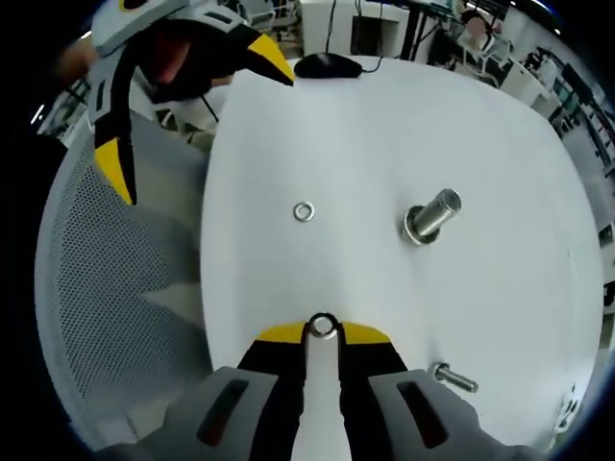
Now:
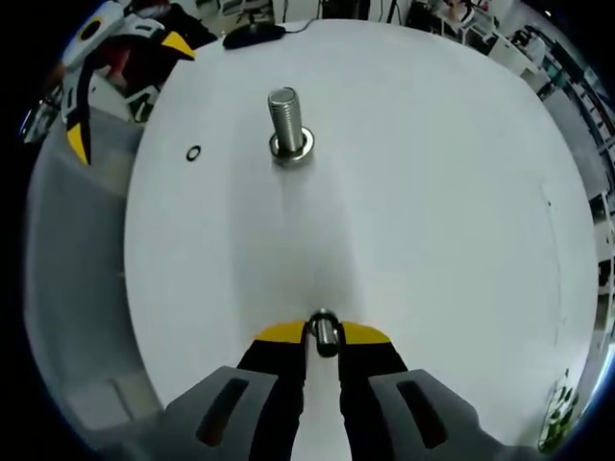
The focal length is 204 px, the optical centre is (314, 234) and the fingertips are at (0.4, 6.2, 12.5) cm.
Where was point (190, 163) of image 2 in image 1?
[300, 224]
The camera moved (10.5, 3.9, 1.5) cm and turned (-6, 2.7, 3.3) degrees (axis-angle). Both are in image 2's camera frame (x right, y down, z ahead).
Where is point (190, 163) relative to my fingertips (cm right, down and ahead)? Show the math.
Same point in image 1: (300, 224)
Lens distortion: too large to triangulate
Depth ≈ 16.7 cm
Right of the camera ≈ -12.4 cm
Down from the camera ≈ -7.1 cm
Offset = (right, down, depth) − fingertips = (-12.4, -7.1, 16.7) − (0.4, 6.2, 12.5) = (-12.8, -13.3, 4.2) cm
Would closing now pinch that exact spot? no
